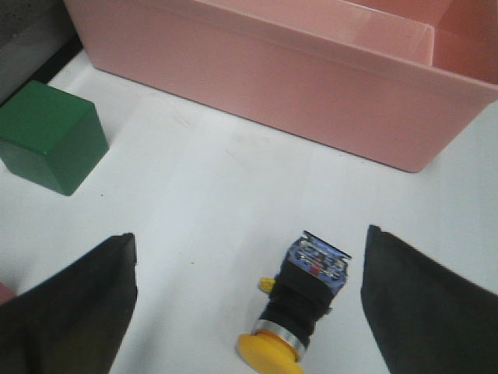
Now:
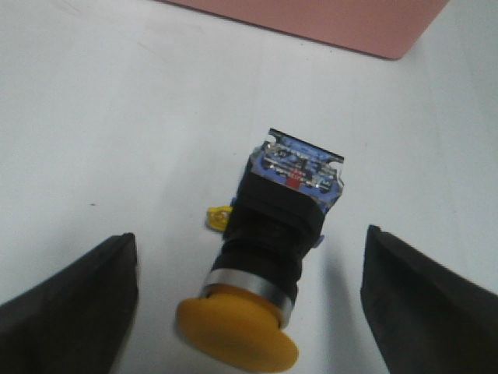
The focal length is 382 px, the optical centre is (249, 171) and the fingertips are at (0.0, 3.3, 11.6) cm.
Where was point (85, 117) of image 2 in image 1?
[190, 202]
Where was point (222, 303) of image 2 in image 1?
[263, 340]
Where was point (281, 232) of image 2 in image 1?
[303, 303]
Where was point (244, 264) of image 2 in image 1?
[278, 320]
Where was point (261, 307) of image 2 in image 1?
[286, 347]
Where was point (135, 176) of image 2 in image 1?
[218, 247]
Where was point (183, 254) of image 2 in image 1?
[243, 303]
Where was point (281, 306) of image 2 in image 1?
[298, 349]
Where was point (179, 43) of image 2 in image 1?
[252, 151]
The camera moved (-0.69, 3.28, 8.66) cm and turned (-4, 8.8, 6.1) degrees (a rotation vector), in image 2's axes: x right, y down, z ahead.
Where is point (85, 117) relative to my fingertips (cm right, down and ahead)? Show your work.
In image 1: (190, 202)
Lens distortion: small
Without the rotation = (190, 202) rotated by (4, -8.8, -6.1) degrees = (131, 185)
Parallax in y = 185 − 117 = 68 px
Pixels from centre = 185 − 171 = 14 px
Depth = (focal length × move down − pixels from centre × move ahead) / parallax = (382 × 3.28 − 14 × 8.66) / 68 = (1252.96 − 121.24) / 68 = 1131.72 / 68 = 16.6 cm
Right of the camera = (x − centre x) × depth / focal length = (85 − 249) × 16.6 / 382 = -7.1 cm
Down from the camera = (y − centre y) × depth / focal length = (117 − 171) × 16.6 / 382 = -2.3 cm
Offset = (right, down, depth) − fingertips = (-7.1, -2.3, 16.6) − (0.0, 3.3, 11.6) = (-7.1, -5.6, 5.0) cm
If I closed now, would that point be between the fingertips? no
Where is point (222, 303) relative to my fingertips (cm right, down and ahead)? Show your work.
In image 1: (263, 340)
Lens distortion: small
Without the rotation = (263, 340) rotated by (4, -8.8, -6.1) degrees = (221, 310)
Parallax in y = 310 − 303 = 7 px, too small to triangulate
Depth ≈ 9.7 cm
Right of the camera = (x − centre x) × depth / focal length = (222 − 249) × 9.7 / 382 = -0.7 cm
Down from the camera = (y − centre y) × depth / focal length = (303 − 171) × 9.7 / 382 = 3.4 cm
Offset = (right, down, depth) − fingertips = (-0.7, 3.4, 9.7) − (0.0, 3.3, 11.6) = (-0.7, 0.1, -1.9) cm
If I closed now, would that point be between the fingertips? yes
